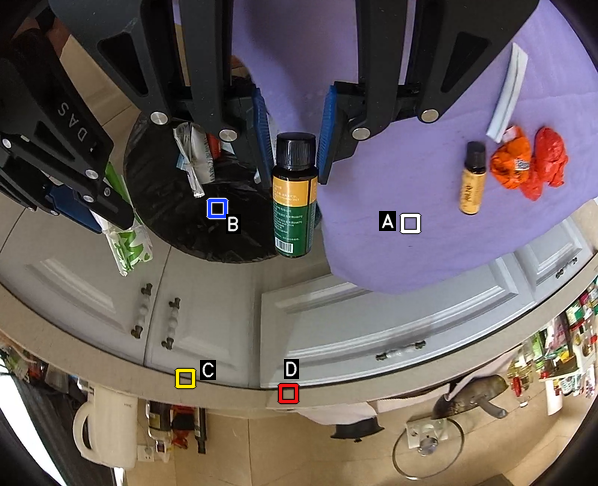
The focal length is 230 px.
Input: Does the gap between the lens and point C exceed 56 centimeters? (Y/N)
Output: N
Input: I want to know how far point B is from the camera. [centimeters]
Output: 39
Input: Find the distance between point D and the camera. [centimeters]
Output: 51
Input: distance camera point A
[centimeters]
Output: 21
